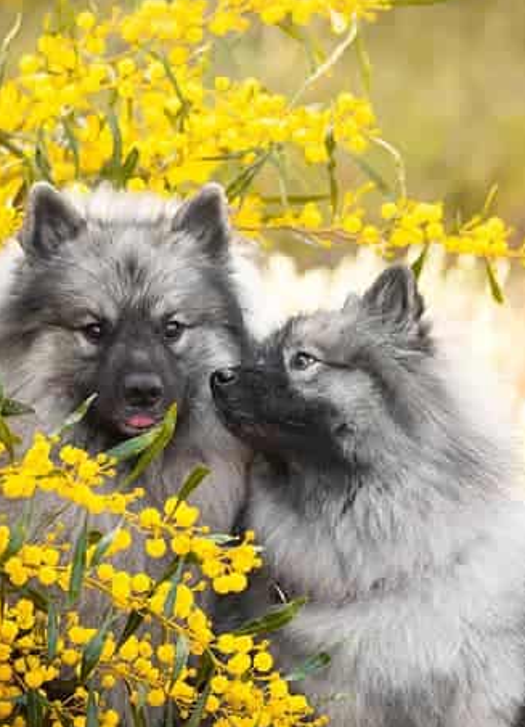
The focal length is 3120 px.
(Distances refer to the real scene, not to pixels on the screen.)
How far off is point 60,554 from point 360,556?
2.43ft

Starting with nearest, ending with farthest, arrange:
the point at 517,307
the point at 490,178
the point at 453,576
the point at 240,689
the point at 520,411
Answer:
the point at 240,689, the point at 453,576, the point at 520,411, the point at 517,307, the point at 490,178

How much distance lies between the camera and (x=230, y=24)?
23.3 feet

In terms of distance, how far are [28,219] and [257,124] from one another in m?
0.64

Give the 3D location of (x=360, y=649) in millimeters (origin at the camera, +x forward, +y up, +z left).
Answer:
(6363, -584, -200)

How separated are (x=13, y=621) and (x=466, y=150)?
14.2 m

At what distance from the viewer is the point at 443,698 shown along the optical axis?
6366mm

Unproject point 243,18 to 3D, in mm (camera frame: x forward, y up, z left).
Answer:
(7272, 803, 45)

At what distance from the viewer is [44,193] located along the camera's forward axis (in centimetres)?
677

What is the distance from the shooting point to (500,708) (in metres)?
6.41

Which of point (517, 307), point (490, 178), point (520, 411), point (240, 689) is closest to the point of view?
point (240, 689)

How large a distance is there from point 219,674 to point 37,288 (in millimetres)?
1516

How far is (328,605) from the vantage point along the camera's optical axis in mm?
6524

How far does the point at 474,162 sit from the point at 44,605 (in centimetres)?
1339

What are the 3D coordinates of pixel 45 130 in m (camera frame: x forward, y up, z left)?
(7.47, 0.56, 0.52)

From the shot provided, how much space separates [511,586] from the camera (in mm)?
6497

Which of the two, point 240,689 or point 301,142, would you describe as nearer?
point 240,689

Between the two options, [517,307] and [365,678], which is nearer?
[365,678]

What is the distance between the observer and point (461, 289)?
46.1ft

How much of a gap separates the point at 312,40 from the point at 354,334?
123cm

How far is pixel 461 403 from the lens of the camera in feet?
22.0

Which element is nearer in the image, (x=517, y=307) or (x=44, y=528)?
(x=44, y=528)

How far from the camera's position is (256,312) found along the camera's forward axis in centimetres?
728
